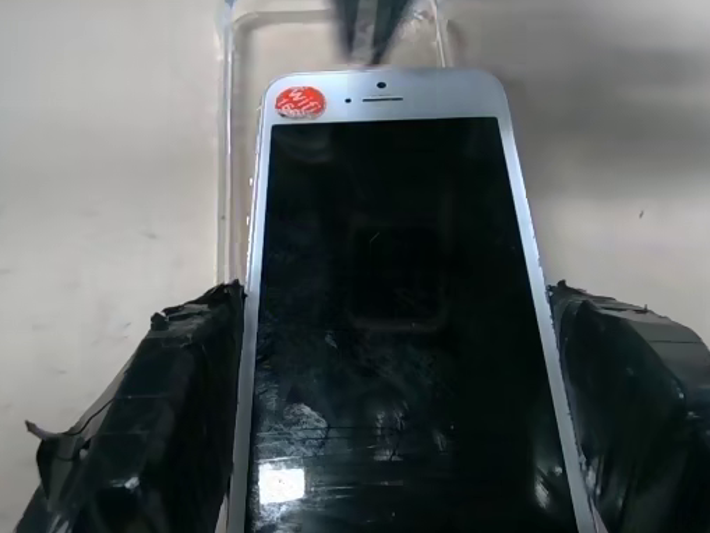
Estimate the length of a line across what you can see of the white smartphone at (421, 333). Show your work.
True size ≈ 5.3 cm
Edges: (244, 333), (553, 333)
Size in pixels = 553 − 244 = 309 px
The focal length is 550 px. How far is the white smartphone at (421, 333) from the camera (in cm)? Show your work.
Depth = focal length × true size / size in pixels = 550 × 5.3 / 309 = 9.4 cm
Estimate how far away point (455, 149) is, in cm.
11.4
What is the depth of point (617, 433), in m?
0.074
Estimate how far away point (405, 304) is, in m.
0.098
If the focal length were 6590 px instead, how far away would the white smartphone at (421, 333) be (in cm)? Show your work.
Depth = focal length × true size / size in pixels = 6590 × 5.3 / 309 = 113.0 cm
